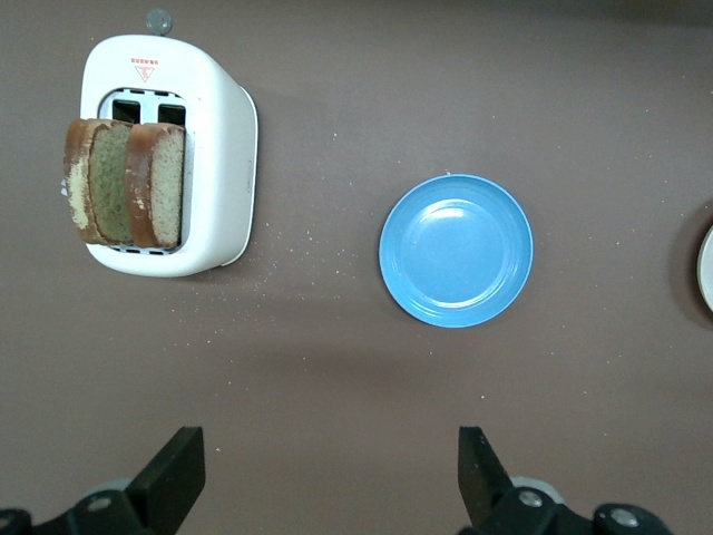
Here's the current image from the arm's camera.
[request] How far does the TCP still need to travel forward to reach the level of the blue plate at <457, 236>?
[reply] Approx. 413 mm.
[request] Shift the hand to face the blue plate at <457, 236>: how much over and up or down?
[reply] Translate 137 mm right and 73 mm up.
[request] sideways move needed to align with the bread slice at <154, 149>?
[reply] About 148 mm left, I think.
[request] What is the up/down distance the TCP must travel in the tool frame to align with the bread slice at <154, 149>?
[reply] A correction of 141 mm up.
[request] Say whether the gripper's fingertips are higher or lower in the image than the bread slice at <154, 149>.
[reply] The gripper's fingertips are lower in the image.
